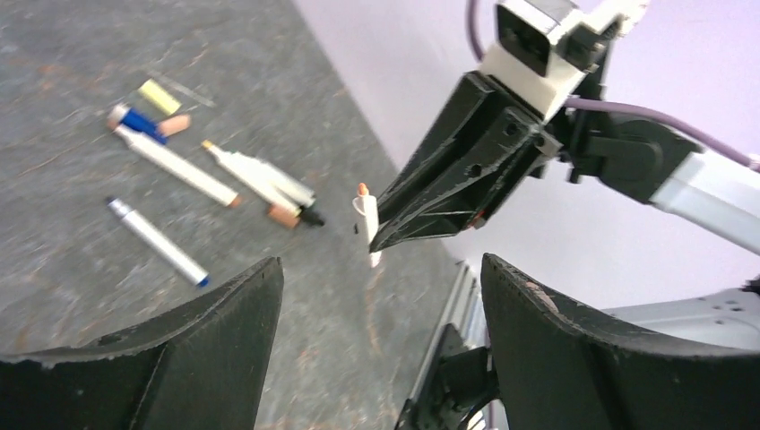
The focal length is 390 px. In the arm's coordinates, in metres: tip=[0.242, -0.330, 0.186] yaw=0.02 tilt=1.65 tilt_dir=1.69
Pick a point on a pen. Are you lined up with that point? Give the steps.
Pen: at (138, 224)
Going straight down, the gripper lands at: (149, 390)
Error right in the image ≈ -0.053 m
Error up in the image ≈ 0.093 m
Image right, in the arm's axes = (cos(yaw), sin(yaw)) = (cos(0.02), sin(0.02)) = (1.000, 0.020)
Image up, in the arm's axes = (-sin(yaw), cos(yaw)) = (-0.020, 1.000)
Move = error right · image right + error up · image up = -0.053 · (1.000, 0.020) + 0.093 · (-0.020, 1.000) = (-0.055, 0.092) m
Goal = tip + move = (0.242, -0.330) + (-0.055, 0.092) = (0.187, -0.238) m
Length of the move = √((-0.055)² + 0.092²) = 0.107 m
Lined up (within 0.02 m)? 0.107 ≥ 0.02, so no
